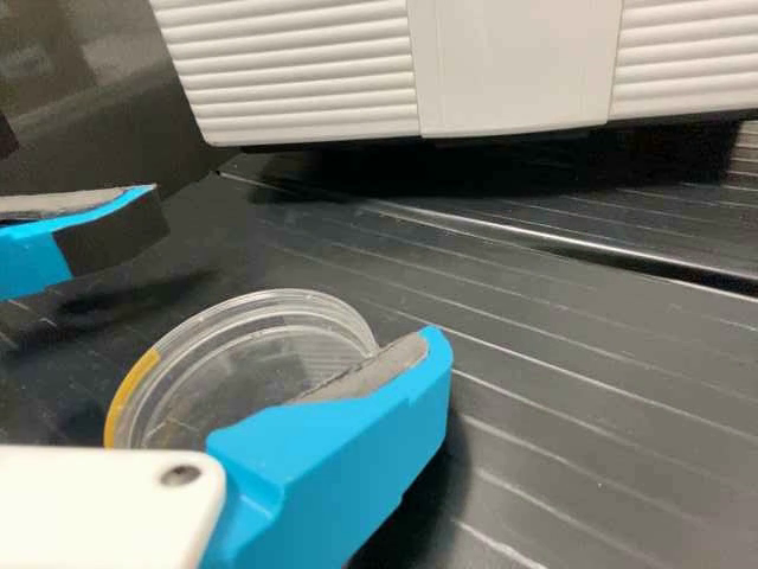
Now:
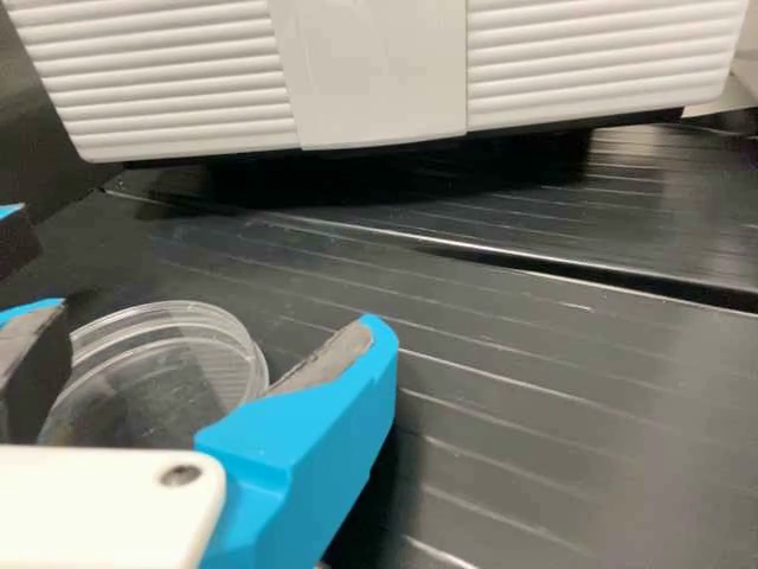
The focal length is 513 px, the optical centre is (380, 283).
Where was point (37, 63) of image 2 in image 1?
[171, 46]
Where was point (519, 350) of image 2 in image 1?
[667, 370]
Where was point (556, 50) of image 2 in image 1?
[725, 30]
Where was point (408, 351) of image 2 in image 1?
[535, 360]
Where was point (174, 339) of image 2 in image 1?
[293, 327]
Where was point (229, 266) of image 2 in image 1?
[341, 255]
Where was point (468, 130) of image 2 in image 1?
[609, 119]
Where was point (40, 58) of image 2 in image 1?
[174, 41]
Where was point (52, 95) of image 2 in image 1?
[183, 78]
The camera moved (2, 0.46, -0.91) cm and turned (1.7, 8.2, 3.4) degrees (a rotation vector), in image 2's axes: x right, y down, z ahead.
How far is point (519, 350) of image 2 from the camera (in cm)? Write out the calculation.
In image 1: (667, 370)
Lens distortion: small
Without the rotation = (667, 370) rotated by (-1.7, -8.2, -3.4) degrees = (583, 365)
Shift in x = 583 - 519 = 64 px
Pixels from centre = 583 - 380 = 203 px
Depth = (focal length * move right - pixels from centre * move ahead) / shift = (513 * 2 - 203 * (-0.91)) / 64 = (1026 - (-184.73)) / 64 = 1210.73 / 64 = 18.9 cm
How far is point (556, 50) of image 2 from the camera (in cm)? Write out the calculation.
In image 1: (725, 30)
Lens distortion: small
Without the rotation = (725, 30) rotated by (-1.7, -8.2, -3.4) degrees = (610, 51)
Shift in x = 610 - 556 = 54 px
Pixels from centre = 610 - 380 = 230 px
Depth = (focal length * move right - pixels from centre * move ahead) / shift = (513 * 2 - 230 * (-0.91)) / 54 = (1026 - (-209.3)) / 54 = 1235.3 / 54 = 22.9 cm
